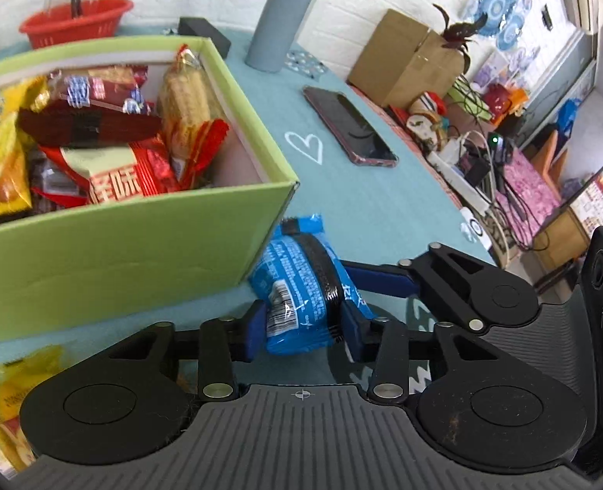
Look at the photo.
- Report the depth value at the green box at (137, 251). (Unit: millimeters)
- ~94 millimeters.
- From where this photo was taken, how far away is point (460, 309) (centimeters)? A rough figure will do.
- ~13 centimeters.
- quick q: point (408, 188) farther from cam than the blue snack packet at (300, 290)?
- Yes.
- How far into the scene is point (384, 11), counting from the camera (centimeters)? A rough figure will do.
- ~54 centimeters.
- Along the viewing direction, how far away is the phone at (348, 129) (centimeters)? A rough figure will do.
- ~33 centimeters.
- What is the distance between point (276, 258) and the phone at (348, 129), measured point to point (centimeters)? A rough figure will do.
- ~24 centimeters.
